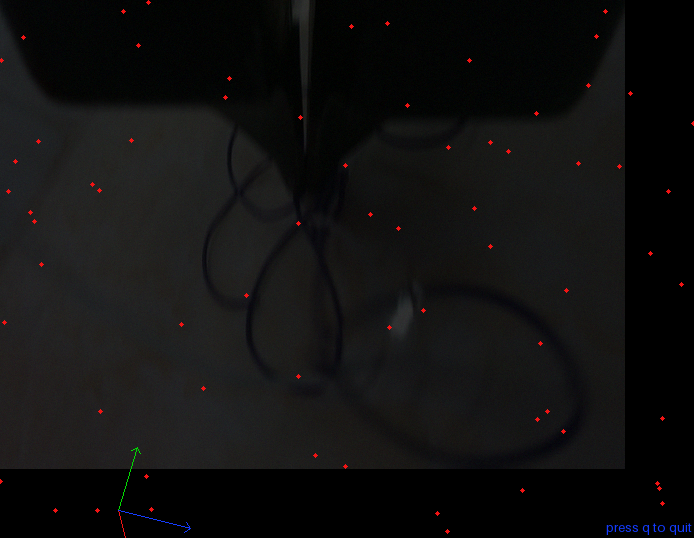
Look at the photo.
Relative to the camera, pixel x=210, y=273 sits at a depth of 16.6 centimetres.
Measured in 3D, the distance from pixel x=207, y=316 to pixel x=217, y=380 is 2.7 centimetres.
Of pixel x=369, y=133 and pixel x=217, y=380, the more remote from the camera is pixel x=217, y=380.
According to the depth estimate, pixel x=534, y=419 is 8.3 centimetres from the camera.
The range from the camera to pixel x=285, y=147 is 9.6 centimetres.
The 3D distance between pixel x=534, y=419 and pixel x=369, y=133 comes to 7.3 centimetres.
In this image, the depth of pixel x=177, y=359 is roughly 15.6 centimetres.
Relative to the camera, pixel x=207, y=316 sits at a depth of 15.6 centimetres.
